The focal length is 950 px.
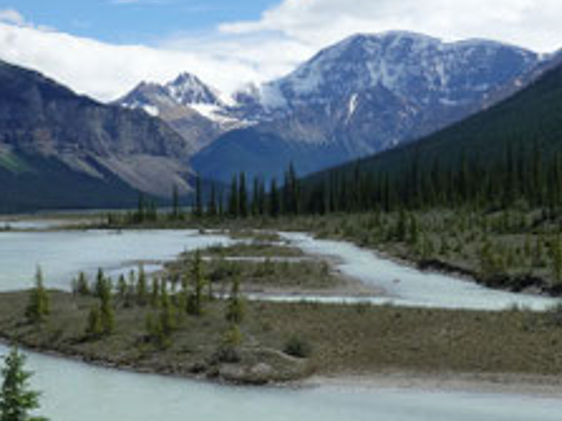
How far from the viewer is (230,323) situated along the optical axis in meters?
47.0

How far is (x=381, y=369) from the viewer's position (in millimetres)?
40457

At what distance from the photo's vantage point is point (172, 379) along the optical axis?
132 feet

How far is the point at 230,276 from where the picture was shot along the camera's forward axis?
231 ft

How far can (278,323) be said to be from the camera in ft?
160

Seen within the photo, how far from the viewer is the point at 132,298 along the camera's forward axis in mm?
55907

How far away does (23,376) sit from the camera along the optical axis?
12.4 meters

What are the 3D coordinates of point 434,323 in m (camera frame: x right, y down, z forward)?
(7.58, 5.65, 46.79)

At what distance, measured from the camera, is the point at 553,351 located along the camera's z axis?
135ft

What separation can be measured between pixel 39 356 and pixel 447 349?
19.4m

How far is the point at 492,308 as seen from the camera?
5342cm

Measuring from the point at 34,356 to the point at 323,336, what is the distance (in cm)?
1405

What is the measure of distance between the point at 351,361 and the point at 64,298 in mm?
22902

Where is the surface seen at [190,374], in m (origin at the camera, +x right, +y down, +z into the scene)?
(-3.91, 7.10, 40.55)

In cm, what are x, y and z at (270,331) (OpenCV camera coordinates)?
(-50, 600, 4650)

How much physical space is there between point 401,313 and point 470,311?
3.50 metres
